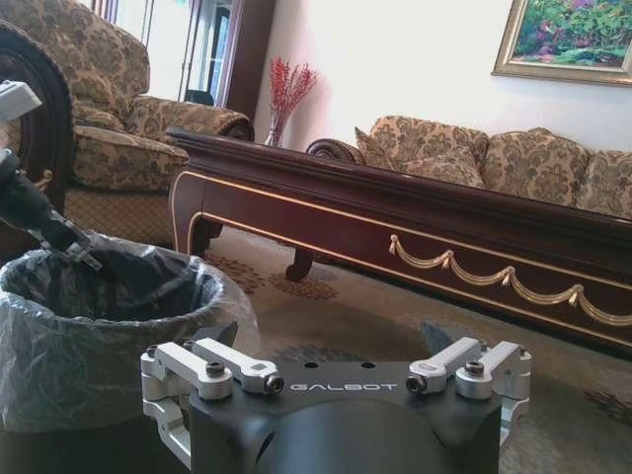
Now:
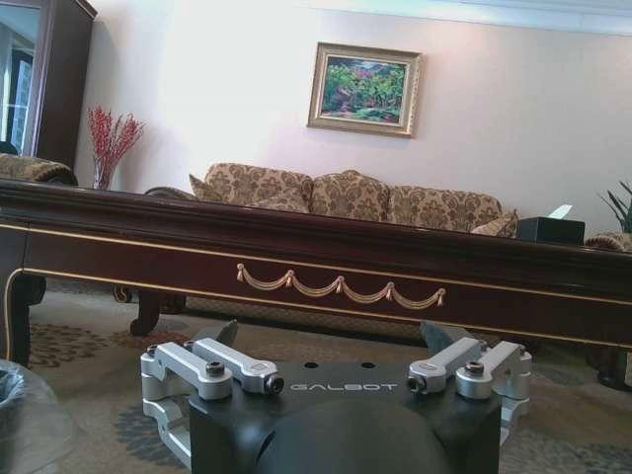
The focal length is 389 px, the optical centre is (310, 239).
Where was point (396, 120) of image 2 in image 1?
[618, 64]
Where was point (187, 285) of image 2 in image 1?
[338, 250]
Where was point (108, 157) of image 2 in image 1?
[283, 107]
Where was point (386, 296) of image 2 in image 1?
[569, 301]
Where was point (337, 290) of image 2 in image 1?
[503, 282]
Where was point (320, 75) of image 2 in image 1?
[518, 9]
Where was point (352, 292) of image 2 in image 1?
[522, 288]
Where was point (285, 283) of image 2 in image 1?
[442, 264]
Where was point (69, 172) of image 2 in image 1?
[248, 122]
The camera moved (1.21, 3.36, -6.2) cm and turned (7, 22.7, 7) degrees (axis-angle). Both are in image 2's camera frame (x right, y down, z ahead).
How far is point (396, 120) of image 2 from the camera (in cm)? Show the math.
Same point in image 1: (618, 64)
Lens distortion: small
With the camera's turn undone = (618, 64) rotated by (-7, -22.7, -7) degrees = (397, 124)
Disparity in y = 124 - 120 = 4 px, too small to triangulate
Depth ~ 292.2 cm
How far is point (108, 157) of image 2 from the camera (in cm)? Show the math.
Same point in image 1: (283, 107)
Lens distortion: small
With the camera's turn undone = (283, 107) rotated by (-7, -22.7, -7) degrees = (104, 161)
Disparity in x = 104 - 108 = -4 px, too small to triangulate
Depth ~ 285.4 cm
